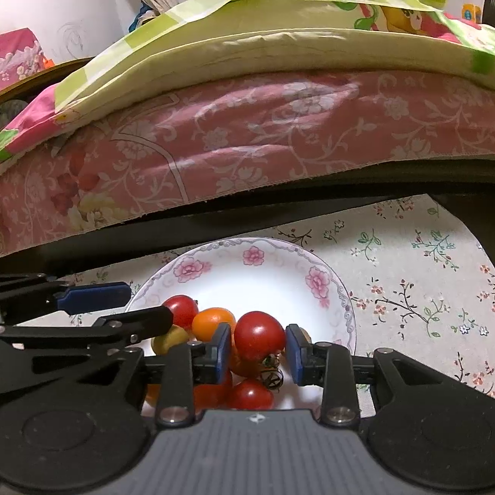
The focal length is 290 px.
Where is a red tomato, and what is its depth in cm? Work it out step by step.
Position in the image: (259, 336)
Edge pixels: (248, 312), (266, 355)
Size in the image = √((266 - 248)² + (355 - 312)²) = 47 px
Real size ≈ 2.3 cm
Distance from the camera = focal length × real size / size in the image = 290 × 2.3 / 47 = 14.2 cm
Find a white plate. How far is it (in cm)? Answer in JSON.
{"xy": [242, 275], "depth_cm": 24.9}
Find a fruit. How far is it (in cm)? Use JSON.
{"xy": [206, 320], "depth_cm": 19.6}
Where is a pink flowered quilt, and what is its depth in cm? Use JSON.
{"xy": [211, 139], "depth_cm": 22.9}
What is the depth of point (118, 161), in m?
0.244
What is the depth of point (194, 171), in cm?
23.9
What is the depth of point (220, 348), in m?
0.107
